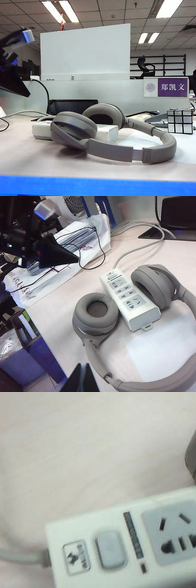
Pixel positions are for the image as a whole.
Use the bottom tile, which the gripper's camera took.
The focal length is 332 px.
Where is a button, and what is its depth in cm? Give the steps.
Location: (110, 550)
Edge pixels: (106, 531), (115, 569)
Span in pixels = sqrt((115 - 106)^2 + (569 - 531)^2) = 39 px
True span: about 2.2 cm
Depth = focal length * true span / span in pixels = 332 * 2.2 / 39 = 18.7 cm
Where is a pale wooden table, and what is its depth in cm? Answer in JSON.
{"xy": [73, 418], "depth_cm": 26.8}
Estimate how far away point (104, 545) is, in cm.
18.1
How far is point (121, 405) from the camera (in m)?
0.275
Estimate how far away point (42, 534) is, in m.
0.222
